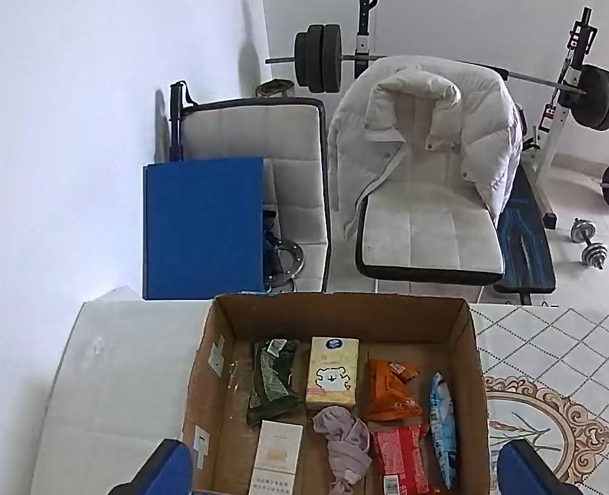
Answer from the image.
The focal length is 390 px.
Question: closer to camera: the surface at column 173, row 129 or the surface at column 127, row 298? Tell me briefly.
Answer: The surface at column 127, row 298, I think.

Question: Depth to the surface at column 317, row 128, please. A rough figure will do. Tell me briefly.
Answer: 885 mm, roughly.

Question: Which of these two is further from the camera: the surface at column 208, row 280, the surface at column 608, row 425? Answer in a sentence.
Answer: That's the surface at column 208, row 280.

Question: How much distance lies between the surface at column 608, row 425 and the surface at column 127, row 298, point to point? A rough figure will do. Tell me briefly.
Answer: ~923 mm

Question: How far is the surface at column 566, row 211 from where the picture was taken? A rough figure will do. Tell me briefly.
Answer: 1714 mm, roughly.

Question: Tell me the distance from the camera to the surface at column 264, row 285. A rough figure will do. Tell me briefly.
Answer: 922 mm from the camera.

